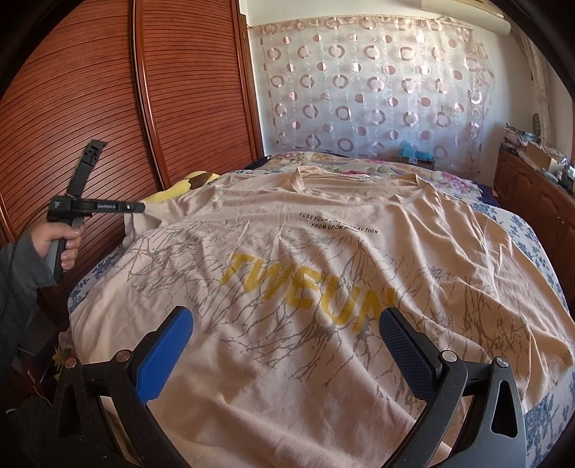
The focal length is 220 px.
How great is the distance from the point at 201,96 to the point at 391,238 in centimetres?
109.0

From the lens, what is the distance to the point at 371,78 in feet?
4.564

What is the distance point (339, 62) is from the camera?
140.8 cm

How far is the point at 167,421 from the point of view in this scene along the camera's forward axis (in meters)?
0.099

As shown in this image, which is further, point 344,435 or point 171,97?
point 171,97

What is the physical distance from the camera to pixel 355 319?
0.511ft

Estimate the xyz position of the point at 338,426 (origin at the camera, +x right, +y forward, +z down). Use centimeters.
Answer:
(3.0, 9.3, 10.0)

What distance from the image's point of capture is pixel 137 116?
24.68 inches

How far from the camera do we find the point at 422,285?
16.5 cm

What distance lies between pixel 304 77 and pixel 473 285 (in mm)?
2166

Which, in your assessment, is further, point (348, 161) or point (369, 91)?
point (369, 91)

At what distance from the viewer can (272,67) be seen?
65.33 inches

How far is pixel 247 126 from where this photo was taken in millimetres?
1222

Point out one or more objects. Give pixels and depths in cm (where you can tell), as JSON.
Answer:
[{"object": "t-shirt", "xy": [323, 288], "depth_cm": 18.9}, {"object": "bed", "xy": [532, 252]}]

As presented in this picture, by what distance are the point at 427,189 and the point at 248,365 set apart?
350 millimetres

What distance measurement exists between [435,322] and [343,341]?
7.5 centimetres

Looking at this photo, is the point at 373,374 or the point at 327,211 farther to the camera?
the point at 327,211

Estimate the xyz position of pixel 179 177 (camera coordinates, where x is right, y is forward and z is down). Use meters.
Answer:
(-0.473, 0.898, -0.313)
